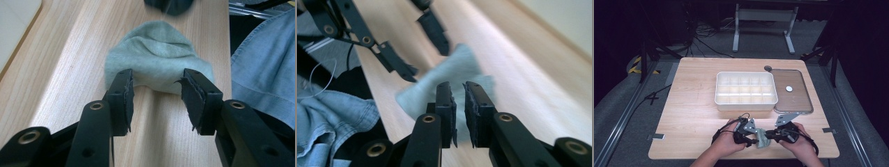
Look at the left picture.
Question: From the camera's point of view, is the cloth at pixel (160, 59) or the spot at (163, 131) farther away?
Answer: The spot at (163, 131).

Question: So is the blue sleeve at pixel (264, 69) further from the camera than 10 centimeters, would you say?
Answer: Yes.

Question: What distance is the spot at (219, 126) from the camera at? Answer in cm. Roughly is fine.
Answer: 7 centimeters.

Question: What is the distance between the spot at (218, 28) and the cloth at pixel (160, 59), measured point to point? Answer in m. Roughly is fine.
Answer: 0.11 meters.

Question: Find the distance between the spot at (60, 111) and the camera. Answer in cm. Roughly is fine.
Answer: 13 centimeters.

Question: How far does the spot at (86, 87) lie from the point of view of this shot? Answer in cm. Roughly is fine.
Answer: 14 centimeters.

